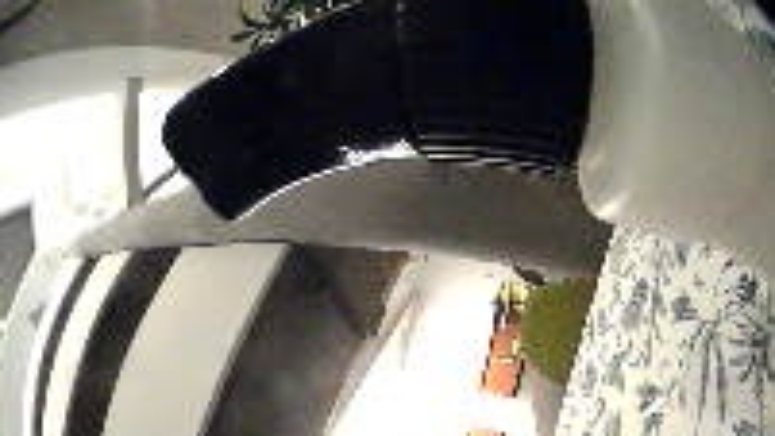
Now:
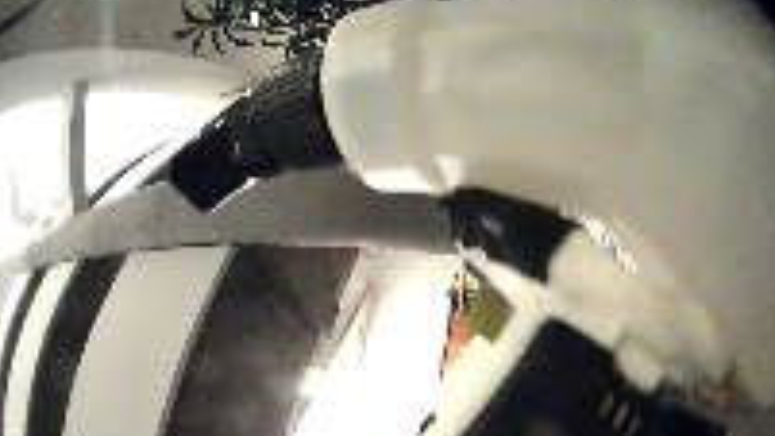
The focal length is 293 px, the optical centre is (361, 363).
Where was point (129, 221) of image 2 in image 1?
[182, 216]
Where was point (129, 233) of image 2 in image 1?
[182, 227]
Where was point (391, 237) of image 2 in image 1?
[440, 243]
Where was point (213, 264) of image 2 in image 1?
[269, 260]
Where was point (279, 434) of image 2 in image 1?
[318, 432]
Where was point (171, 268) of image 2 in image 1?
[227, 262]
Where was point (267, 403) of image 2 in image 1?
[310, 400]
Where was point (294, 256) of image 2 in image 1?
[347, 257]
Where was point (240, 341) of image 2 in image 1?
[289, 338]
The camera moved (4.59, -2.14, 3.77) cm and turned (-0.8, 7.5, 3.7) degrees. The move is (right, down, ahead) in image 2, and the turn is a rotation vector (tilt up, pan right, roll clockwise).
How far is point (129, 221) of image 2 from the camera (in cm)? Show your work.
Same point in image 1: (182, 216)
Lens distortion: too large to triangulate
Depth ≈ 193.7 cm
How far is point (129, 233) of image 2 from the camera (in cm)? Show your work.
Same point in image 1: (182, 227)
Lens distortion: too large to triangulate
Depth ≈ 200.3 cm
